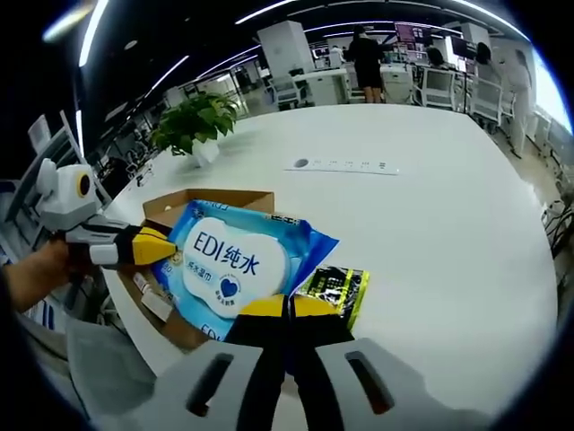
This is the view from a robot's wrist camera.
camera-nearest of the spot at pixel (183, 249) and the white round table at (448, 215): The spot at pixel (183, 249).
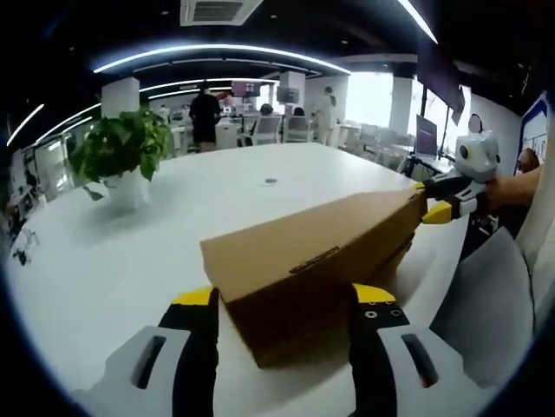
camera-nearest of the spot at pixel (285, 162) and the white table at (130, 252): The white table at (130, 252).
